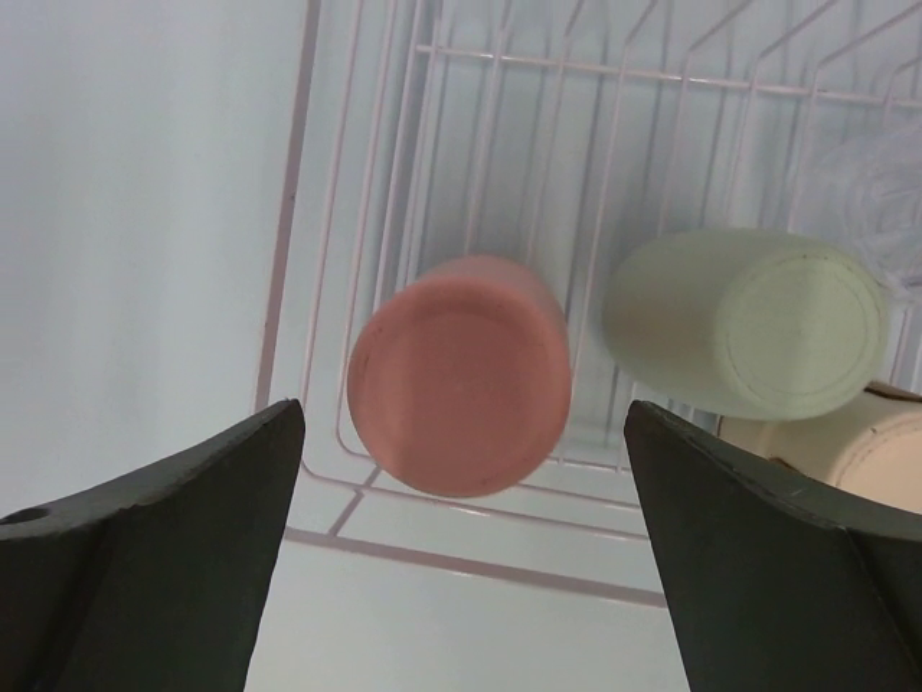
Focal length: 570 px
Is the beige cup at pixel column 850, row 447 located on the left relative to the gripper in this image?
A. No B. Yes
A
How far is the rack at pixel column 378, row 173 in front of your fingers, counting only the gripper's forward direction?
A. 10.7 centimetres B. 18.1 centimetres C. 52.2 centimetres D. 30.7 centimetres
B
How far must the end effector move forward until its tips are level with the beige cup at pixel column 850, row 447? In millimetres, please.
11 millimetres
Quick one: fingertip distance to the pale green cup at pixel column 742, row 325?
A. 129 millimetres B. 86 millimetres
B
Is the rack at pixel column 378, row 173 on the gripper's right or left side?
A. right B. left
B
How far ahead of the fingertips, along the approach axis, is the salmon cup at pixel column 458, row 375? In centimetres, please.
0.8 centimetres
